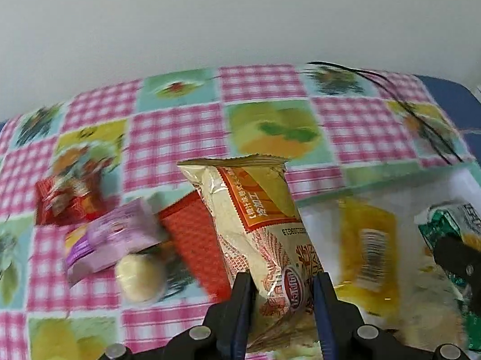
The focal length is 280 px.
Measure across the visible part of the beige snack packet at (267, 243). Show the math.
True size: about 3.8 cm
Opposite edges: (224, 260), (305, 229)
Apparent size = sqrt((305 - 224)^2 + (260 - 229)^2) = 87 px
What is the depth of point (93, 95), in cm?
33.4
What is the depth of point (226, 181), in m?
0.12
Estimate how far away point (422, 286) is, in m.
0.24
